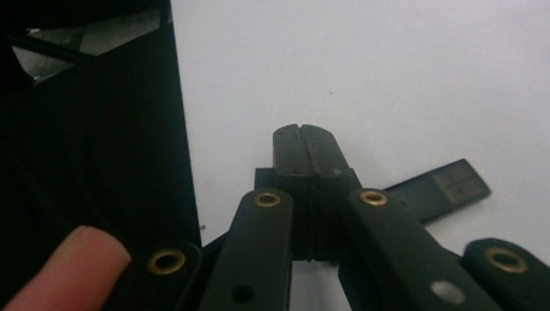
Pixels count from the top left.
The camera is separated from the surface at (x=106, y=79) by 22.1 centimeters.
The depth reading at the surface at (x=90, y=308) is 5.2 centimeters.
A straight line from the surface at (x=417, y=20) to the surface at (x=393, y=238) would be 14.2 centimeters long.
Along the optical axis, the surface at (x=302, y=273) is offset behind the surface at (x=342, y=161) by 2.0 centimeters.
